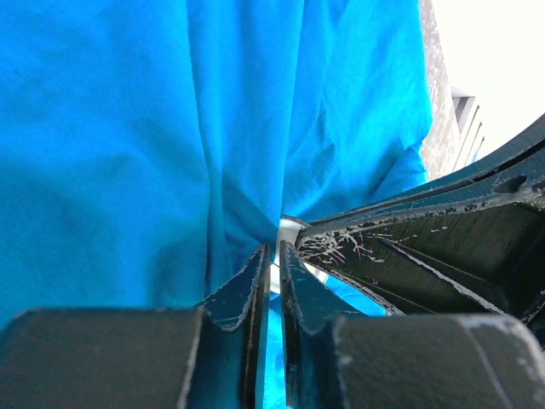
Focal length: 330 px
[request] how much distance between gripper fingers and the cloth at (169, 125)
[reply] About 6.9 centimeters from the cloth at (169, 125).
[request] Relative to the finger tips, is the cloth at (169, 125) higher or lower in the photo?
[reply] In the photo, the cloth at (169, 125) appears higher than the finger tips.
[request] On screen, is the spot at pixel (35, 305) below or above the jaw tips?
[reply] In the picture, the spot at pixel (35, 305) is below the jaw tips.
